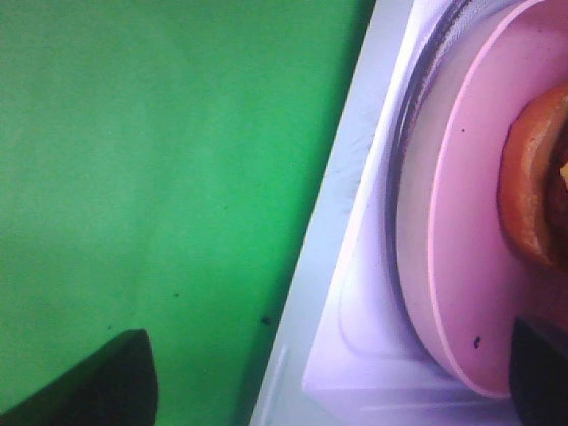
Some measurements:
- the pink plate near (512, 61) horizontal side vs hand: Right.
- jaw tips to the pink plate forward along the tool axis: 19.2 cm.
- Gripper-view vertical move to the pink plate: Up.
